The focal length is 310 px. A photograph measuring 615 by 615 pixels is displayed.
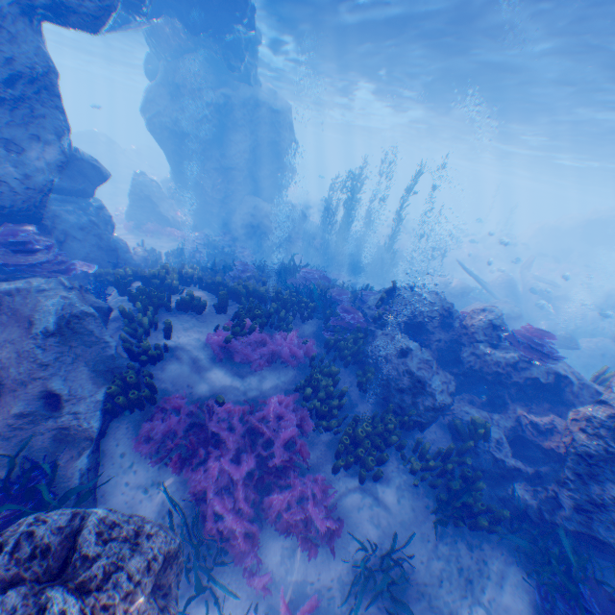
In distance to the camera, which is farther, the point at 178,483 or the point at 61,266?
the point at 61,266

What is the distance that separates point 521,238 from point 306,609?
42650 millimetres

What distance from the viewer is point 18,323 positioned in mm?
5781

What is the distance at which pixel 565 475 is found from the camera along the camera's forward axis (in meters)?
5.68

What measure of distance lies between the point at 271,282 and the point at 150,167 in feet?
130

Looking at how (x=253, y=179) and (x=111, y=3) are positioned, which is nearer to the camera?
(x=111, y=3)

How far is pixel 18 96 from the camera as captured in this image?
8.04m

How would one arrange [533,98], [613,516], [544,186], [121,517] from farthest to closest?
1. [544,186]
2. [533,98]
3. [613,516]
4. [121,517]

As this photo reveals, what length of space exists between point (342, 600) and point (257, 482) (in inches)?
94.5

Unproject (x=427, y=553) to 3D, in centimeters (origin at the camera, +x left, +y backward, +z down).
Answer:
(-228, -586, 468)

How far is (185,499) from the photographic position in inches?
212

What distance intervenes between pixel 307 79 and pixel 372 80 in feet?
21.7

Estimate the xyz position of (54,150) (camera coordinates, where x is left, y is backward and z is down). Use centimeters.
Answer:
(719, -873, -446)

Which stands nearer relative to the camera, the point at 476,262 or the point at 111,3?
the point at 111,3

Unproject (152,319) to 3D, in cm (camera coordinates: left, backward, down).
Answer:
(386, -765, 30)

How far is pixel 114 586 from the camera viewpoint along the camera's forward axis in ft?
9.09

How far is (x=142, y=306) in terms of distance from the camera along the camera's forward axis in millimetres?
7977

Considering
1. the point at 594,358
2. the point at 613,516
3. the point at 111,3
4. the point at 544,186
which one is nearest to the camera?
the point at 613,516

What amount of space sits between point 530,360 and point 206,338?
841 cm

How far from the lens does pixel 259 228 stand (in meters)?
21.8

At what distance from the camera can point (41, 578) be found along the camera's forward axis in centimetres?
275

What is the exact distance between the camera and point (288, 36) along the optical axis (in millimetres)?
18078

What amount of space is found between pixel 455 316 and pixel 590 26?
1172 cm
